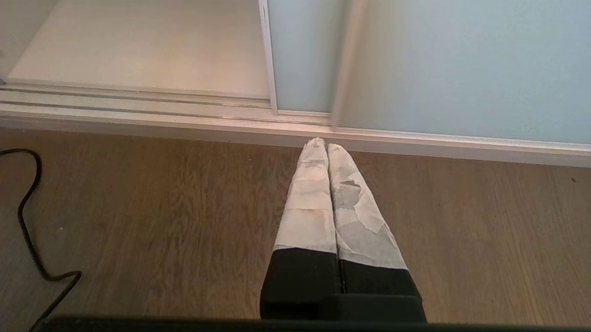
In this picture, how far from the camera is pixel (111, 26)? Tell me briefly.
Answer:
Depth: 891 mm.
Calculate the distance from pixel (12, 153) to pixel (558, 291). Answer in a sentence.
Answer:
They're about 1405 mm apart.
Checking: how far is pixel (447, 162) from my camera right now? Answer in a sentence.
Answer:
I'd estimate 797 mm.
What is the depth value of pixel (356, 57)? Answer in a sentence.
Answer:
It's roughly 551 mm from the lens.
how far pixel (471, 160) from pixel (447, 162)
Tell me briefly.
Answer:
Roughly 67 mm in a straight line.
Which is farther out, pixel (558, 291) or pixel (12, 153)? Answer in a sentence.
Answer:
Pixel (12, 153) is the more distant one.
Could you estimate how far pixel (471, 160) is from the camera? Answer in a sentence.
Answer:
The depth is 800 mm.
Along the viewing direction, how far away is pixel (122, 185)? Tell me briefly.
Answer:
Somewhere near 752 mm.
